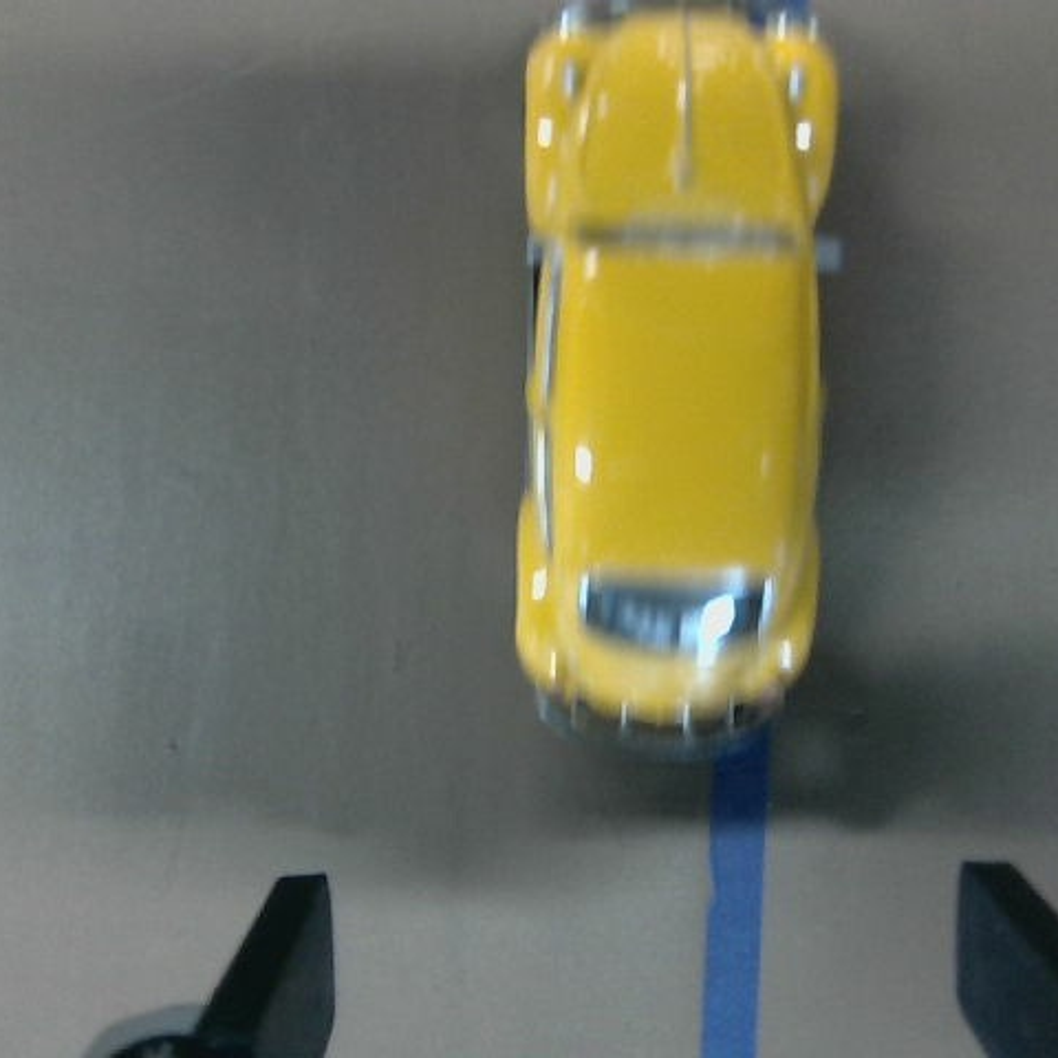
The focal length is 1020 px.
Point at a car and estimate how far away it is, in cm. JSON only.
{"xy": [675, 422], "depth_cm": 14.6}
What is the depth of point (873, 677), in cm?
18.4
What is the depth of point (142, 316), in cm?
18.3
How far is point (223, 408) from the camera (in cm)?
18.4
